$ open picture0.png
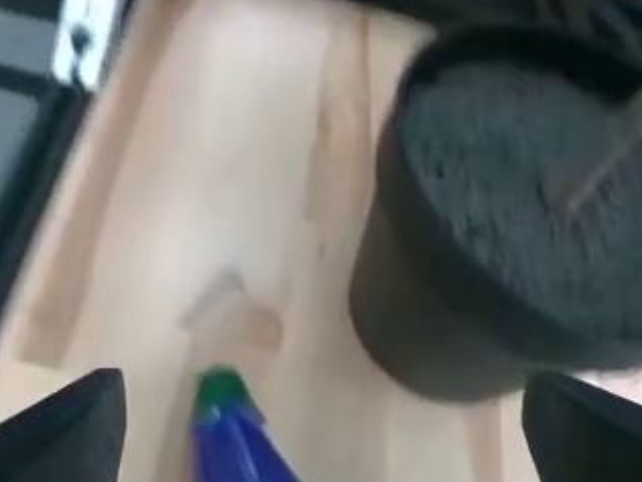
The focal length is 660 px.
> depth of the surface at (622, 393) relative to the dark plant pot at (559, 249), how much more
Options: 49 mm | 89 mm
89 mm
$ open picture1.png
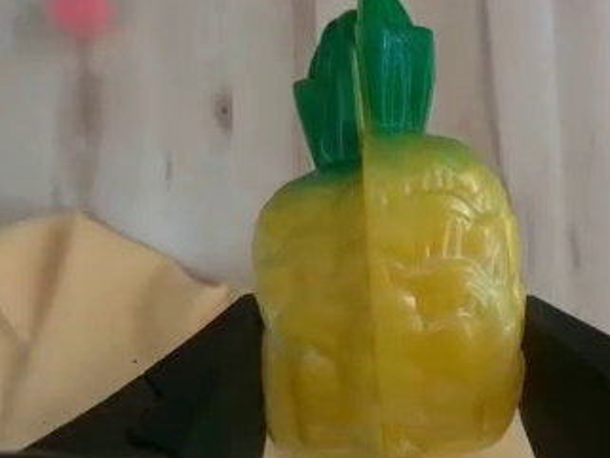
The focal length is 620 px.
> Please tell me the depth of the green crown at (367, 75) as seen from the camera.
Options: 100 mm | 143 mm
100 mm
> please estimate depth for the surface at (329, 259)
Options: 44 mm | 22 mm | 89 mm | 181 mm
89 mm
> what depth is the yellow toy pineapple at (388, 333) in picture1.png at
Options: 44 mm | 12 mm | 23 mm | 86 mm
86 mm
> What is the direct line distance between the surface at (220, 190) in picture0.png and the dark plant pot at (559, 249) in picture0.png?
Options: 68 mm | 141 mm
141 mm
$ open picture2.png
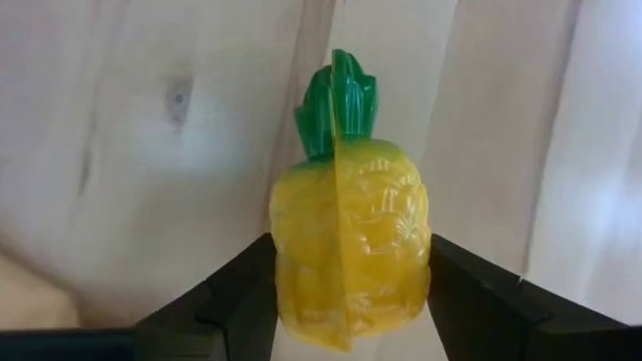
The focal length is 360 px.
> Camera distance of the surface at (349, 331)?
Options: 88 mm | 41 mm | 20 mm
88 mm
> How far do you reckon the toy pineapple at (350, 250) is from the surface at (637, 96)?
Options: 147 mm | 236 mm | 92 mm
147 mm
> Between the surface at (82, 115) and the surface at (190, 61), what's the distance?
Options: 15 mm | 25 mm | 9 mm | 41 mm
41 mm
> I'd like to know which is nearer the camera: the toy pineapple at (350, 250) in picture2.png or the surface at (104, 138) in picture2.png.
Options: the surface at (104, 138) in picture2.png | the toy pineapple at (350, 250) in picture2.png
the toy pineapple at (350, 250) in picture2.png
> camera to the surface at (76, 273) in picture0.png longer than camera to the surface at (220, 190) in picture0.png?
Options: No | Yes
No
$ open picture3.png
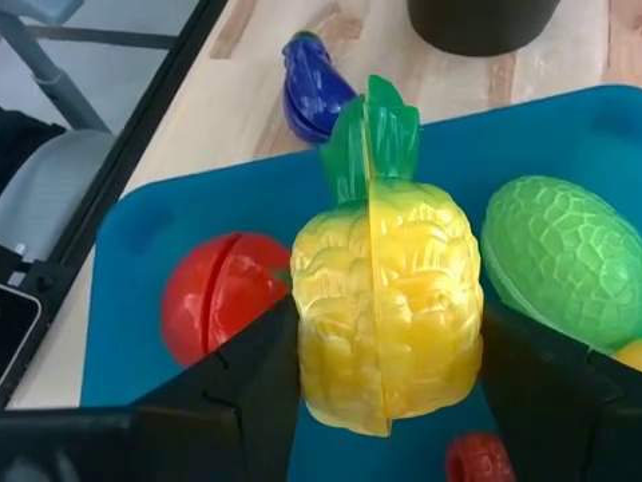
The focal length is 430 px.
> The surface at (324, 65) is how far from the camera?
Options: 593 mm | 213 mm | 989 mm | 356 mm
213 mm
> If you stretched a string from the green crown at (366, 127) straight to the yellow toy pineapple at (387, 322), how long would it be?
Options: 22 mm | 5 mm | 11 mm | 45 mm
45 mm
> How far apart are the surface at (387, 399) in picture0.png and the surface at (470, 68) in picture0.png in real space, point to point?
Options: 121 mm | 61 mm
121 mm
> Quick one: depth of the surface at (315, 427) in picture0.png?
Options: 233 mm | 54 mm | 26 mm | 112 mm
233 mm
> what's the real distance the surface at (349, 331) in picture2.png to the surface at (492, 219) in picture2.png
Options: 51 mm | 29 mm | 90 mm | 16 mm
90 mm
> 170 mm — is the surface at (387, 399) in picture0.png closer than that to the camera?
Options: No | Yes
No
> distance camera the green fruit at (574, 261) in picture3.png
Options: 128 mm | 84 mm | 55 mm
128 mm
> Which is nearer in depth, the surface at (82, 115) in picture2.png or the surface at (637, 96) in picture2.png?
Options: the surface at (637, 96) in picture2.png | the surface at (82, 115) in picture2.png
the surface at (82, 115) in picture2.png
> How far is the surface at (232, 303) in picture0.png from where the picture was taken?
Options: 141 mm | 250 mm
250 mm
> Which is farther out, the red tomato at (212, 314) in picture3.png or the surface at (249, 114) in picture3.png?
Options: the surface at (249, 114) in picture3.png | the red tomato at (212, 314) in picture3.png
the surface at (249, 114) in picture3.png
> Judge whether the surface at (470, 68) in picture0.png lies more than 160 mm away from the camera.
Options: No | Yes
Yes
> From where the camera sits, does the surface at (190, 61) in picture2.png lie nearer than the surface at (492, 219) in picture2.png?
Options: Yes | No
Yes
